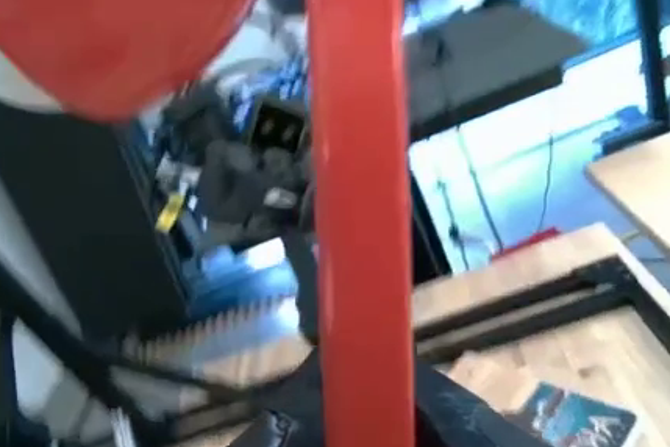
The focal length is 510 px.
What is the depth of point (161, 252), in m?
2.585
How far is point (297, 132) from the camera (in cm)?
41.4
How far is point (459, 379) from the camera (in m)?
0.678
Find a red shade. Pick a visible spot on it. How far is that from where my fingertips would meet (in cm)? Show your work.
Where the fingertips would meet: pixel (363, 365), depth ≈ 10.9 cm
Red shade: pixel (355, 21), depth ≈ 6.4 cm
Ahead = object depth − fingertip depth = 6.4 − 10.9 = -4.5 cm
Right of the fingertips ≈ -0.5 cm
Down from the fingertips ≈ -5.1 cm
Total distance = √(ahead² + right² + down²) = √((-4.5)² + (-0.5)² + (-5.1)²) = 6.8 cm
